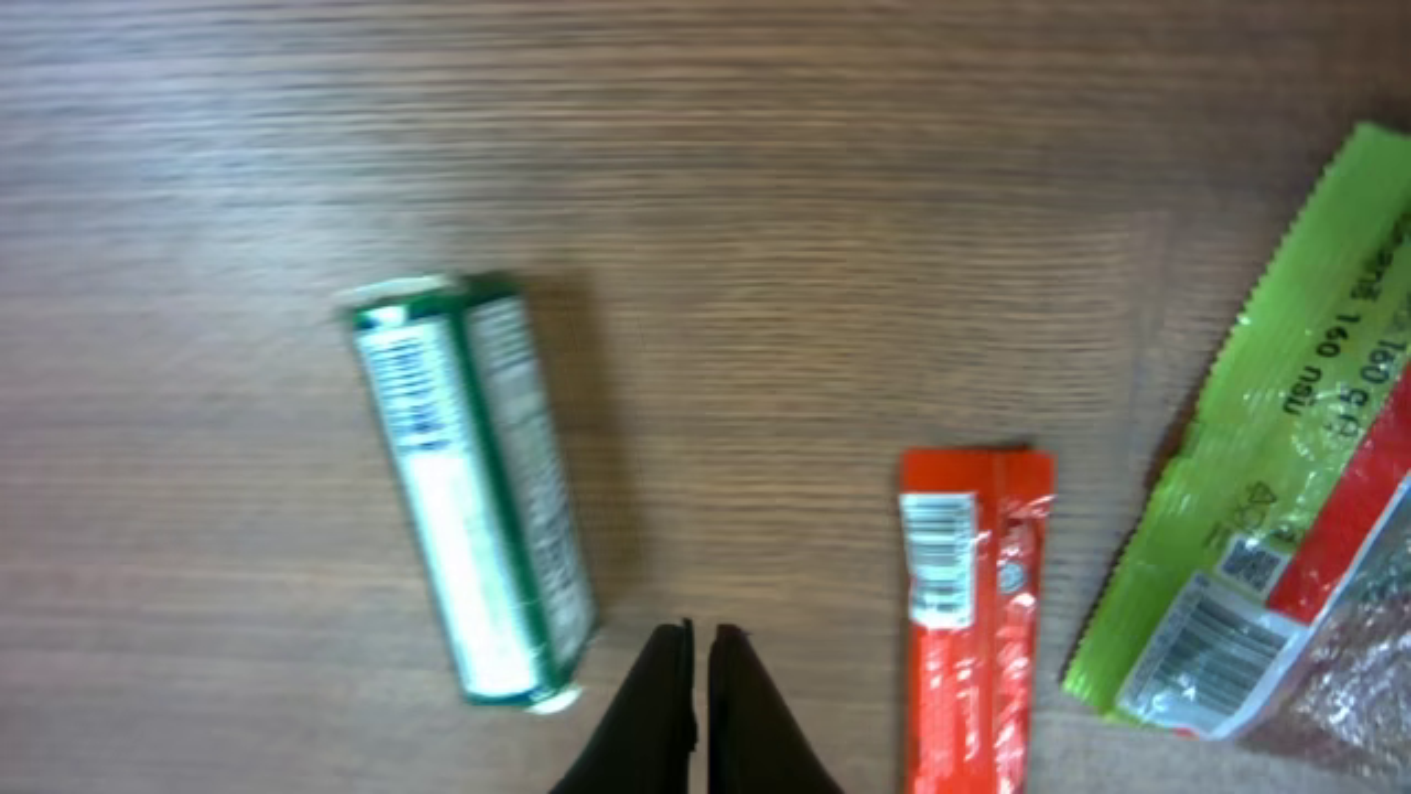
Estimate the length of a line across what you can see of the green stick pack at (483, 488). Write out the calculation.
True span ≈ 3.7 cm
Edge pixels: (407, 513), (563, 463)
Span in the image = sqrt((563 - 407)^2 + (513 - 463)^2) = 164 px
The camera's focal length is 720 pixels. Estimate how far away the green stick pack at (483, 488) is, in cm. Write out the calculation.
Depth = focal length * true span / span in the image = 720 * 3.7 / 164 = 16.2 cm
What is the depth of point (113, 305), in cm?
17.9
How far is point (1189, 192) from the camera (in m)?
0.153
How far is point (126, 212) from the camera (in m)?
0.172
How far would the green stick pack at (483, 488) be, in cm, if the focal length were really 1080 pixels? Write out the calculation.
Depth = focal length * true span / span in the image = 1080 * 3.7 / 164 = 24.4 cm
